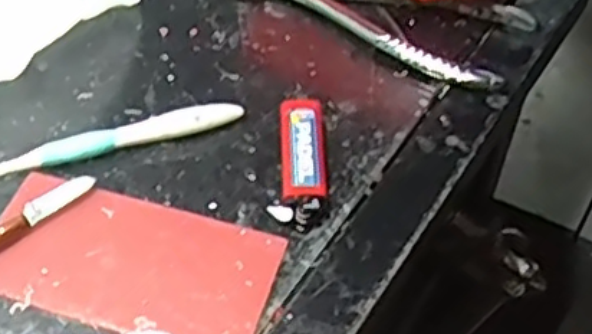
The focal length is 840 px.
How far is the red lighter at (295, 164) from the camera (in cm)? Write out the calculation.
Opposite edges: (309, 98), (294, 228)
True span ≈ 6.9 cm
Apparent span = √((309 − 294)² + (228 − 98)²) = 131 px
Distance = focal length × true span / apparent span = 840 × 6.9 / 131 = 44.2 cm
